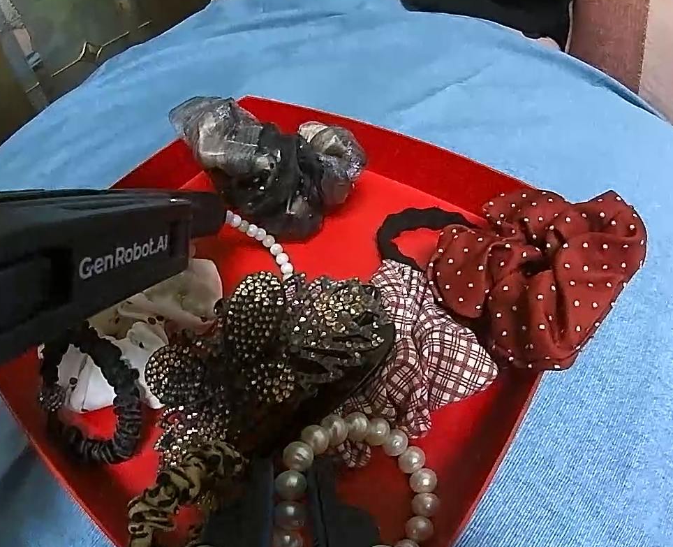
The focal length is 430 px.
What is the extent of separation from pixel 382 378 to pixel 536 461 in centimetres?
7.4

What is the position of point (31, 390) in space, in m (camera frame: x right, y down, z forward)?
(-0.144, 0.050, 0.160)

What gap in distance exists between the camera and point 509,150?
283 mm

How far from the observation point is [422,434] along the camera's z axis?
0.143m

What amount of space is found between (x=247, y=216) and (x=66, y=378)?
0.106m

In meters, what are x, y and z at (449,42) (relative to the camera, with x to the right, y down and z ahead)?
(0.133, -0.267, 0.426)

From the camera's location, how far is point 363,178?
255mm

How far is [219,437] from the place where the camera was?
0.122 metres

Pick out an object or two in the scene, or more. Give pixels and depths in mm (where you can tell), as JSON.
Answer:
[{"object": "beaded brown clip", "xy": [270, 339]}, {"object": "red tray", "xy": [493, 458], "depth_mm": 120}, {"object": "beads", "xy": [266, 242], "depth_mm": 200}, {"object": "large pearl bracelet", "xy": [413, 458]}]

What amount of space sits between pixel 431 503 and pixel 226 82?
38.5 cm

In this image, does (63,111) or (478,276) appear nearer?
(478,276)

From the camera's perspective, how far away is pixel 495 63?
1.300ft

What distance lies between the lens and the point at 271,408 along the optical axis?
0.124 meters

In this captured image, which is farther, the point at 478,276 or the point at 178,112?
the point at 178,112

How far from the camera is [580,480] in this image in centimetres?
13.6

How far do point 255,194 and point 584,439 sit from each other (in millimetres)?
175

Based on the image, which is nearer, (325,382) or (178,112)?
(325,382)

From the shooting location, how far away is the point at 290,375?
0.124m
